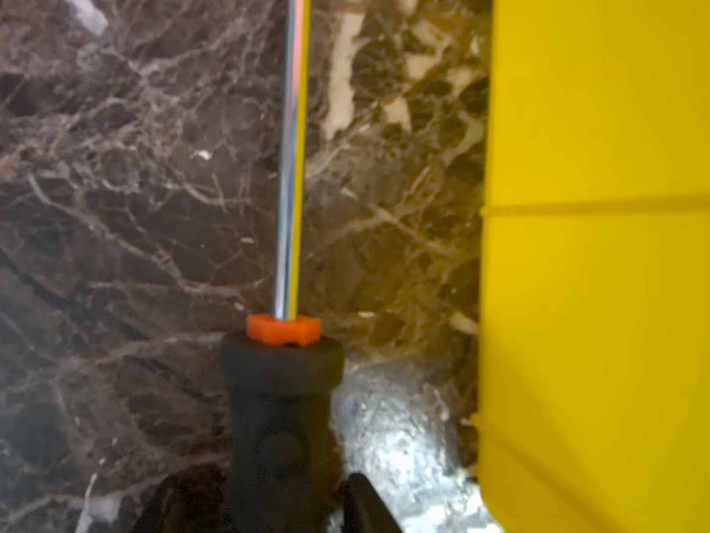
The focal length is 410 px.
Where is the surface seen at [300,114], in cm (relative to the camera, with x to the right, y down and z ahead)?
(-1.2, -3.0, 8.6)

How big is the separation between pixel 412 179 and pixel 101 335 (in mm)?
76

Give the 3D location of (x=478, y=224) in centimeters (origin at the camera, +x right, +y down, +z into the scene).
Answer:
(2.6, -0.9, 10.1)

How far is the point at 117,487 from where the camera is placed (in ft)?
0.280

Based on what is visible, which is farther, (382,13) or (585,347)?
(382,13)

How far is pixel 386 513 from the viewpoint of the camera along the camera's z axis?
82 mm

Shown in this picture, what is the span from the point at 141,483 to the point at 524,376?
83mm

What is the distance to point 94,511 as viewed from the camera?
8.4cm

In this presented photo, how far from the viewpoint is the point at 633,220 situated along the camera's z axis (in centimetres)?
6.3

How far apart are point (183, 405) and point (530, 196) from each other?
0.080m

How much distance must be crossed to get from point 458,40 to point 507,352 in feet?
0.205

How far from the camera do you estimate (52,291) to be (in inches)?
3.08

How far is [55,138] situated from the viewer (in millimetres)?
76

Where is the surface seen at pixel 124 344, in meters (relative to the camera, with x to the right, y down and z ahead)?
(-0.051, 0.016, 0.083)

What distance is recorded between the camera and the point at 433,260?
0.099 meters

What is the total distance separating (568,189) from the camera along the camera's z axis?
75 millimetres

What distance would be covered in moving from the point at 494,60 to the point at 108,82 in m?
0.082

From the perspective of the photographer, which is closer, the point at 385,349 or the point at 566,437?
the point at 566,437

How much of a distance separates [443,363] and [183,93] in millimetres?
81

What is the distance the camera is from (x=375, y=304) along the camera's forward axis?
9.7 cm
